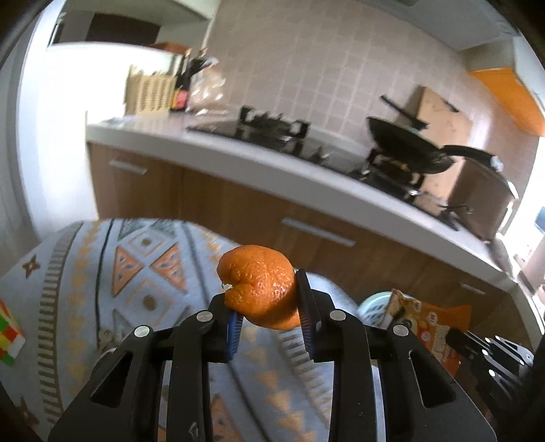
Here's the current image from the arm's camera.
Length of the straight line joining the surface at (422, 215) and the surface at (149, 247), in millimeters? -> It's about 506 mm.
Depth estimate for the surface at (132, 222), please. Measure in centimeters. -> Roughly 28.2 cm.
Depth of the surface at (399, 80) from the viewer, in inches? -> About 23.5 in from the camera.
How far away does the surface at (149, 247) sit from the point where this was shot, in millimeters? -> Roughly 247 mm from the viewpoint.
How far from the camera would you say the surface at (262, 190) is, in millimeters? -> Estimated at 372 mm.
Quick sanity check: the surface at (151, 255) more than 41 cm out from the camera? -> nope
